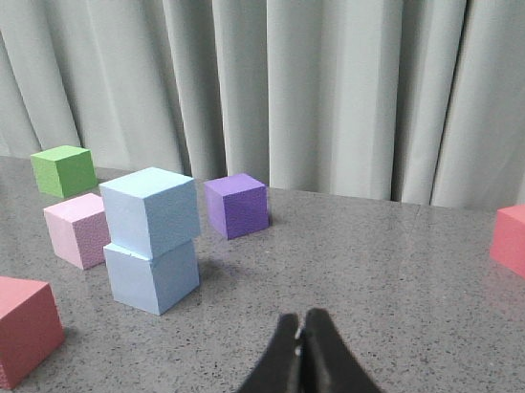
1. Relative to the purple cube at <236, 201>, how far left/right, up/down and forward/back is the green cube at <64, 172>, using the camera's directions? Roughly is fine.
276 mm to the left / 48 mm up / 135 mm forward
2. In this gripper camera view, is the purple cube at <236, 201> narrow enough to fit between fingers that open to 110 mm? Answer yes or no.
Yes
